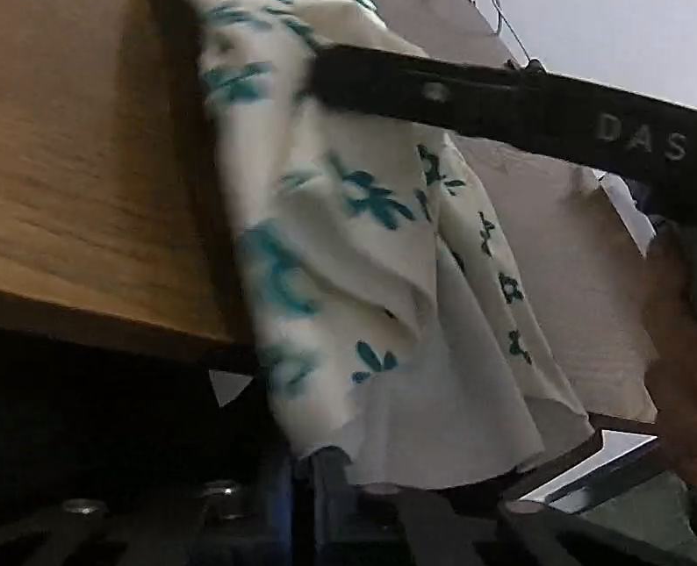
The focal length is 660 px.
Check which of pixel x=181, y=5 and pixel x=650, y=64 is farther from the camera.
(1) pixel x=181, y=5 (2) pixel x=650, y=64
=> 2
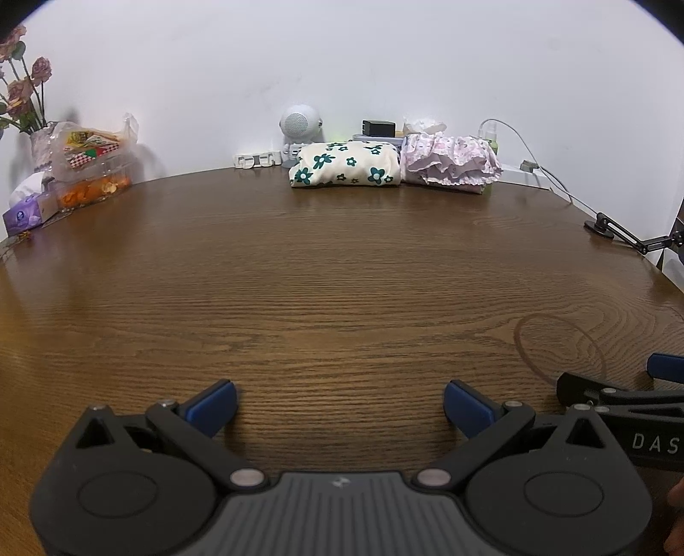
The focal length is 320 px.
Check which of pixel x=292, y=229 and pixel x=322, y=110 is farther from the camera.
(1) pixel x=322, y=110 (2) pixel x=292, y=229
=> 1
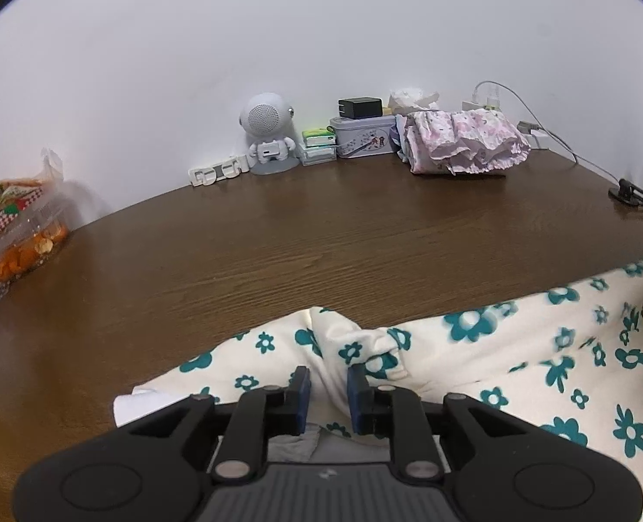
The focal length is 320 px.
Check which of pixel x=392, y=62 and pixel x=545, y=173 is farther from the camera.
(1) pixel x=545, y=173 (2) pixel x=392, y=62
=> 2
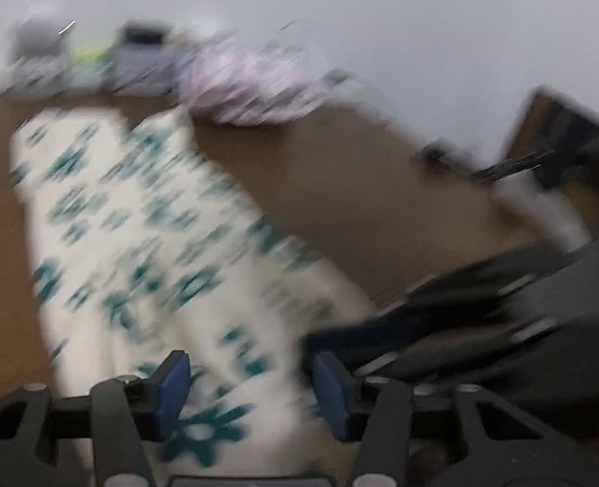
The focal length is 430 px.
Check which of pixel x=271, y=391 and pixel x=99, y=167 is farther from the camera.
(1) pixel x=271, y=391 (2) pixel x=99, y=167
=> 2
